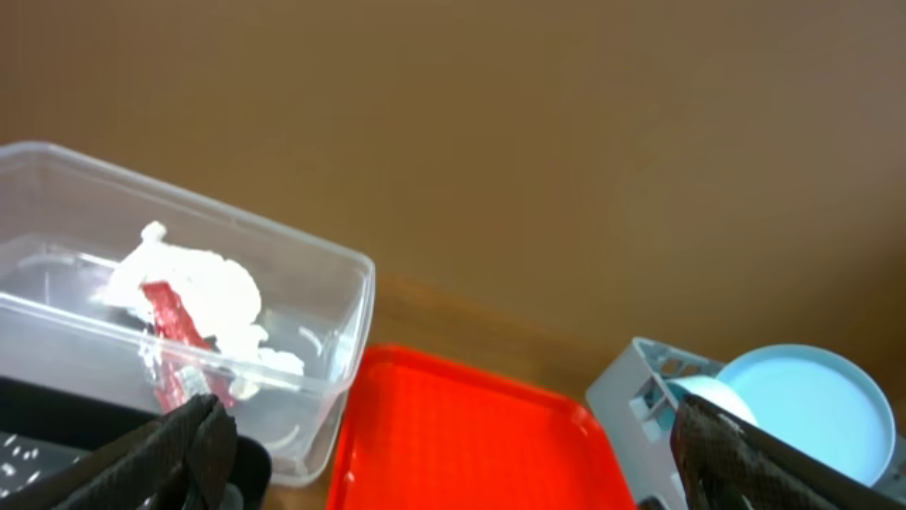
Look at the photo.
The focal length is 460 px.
fingers -> the red tray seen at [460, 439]: lateral, vertical, depth? I need it in centimetres.
right by 0.6, down by 28.3, forward by 25.1
